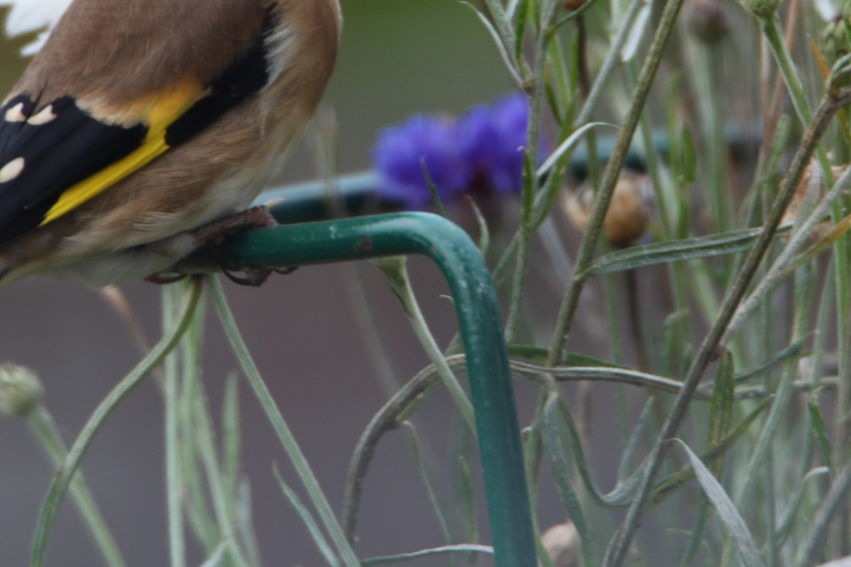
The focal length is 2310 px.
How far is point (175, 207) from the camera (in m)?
0.579
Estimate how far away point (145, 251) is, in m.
0.584
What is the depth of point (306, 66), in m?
0.612
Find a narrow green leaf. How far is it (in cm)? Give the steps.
Position in the image: (675, 251)
Edge pixels: (586, 268), (783, 230)
Apparent size = sqrt((783 - 586)^2 + (268 - 230)^2) = 201 px
True size ≈ 3.8 cm
Depth = focal length * true size / apparent size = 2310 * 3.8 / 201 = 43.7 cm
